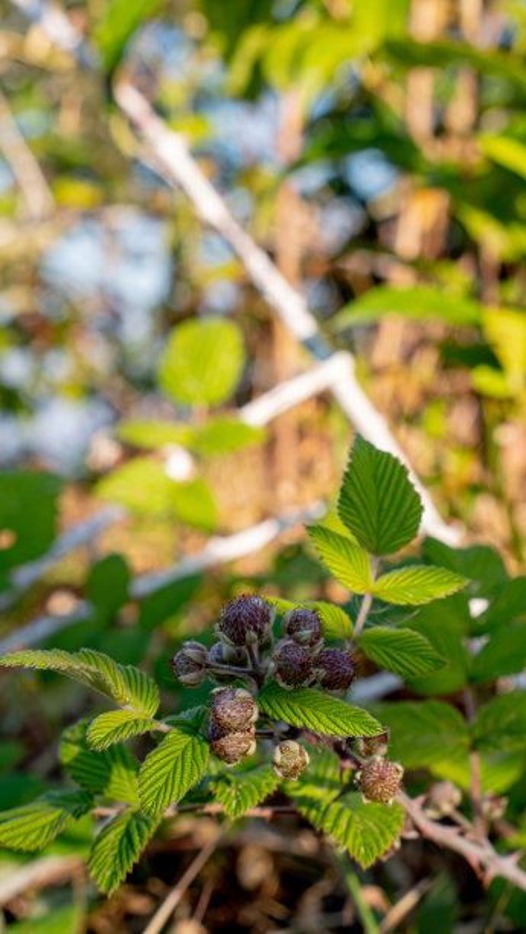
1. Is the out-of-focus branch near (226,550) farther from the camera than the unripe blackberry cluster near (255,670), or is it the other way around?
out-of-focus branch
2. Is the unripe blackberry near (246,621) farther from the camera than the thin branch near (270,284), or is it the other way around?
thin branch
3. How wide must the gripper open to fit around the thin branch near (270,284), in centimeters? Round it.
1
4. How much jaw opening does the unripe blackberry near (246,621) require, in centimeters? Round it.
1
